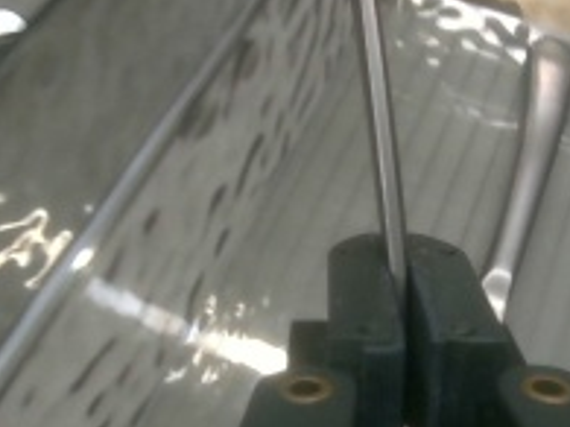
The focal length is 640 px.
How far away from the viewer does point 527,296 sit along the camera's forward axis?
20.3 cm

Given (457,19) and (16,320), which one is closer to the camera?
(16,320)

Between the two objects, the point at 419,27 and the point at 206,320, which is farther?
the point at 419,27

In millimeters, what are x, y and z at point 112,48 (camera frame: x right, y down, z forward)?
(-52, -50, 201)

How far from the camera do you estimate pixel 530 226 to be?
0.700 feet

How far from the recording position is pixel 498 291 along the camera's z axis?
199 mm

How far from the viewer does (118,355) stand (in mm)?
159

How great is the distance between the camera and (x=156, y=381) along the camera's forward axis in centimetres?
18.7

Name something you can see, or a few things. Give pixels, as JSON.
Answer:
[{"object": "thin metal rod", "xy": [369, 68]}]

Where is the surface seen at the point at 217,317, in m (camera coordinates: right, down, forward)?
(-0.021, 0.033, 0.205)

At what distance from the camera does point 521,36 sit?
25.5 centimetres

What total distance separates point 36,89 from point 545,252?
0.542 feet

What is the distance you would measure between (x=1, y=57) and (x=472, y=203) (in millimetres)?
152

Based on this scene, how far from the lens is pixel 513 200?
0.22 meters

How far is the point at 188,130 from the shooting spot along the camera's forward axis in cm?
15.7

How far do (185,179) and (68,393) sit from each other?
0.06 meters

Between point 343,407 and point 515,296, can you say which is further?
point 515,296

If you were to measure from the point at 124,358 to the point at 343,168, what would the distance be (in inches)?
4.19
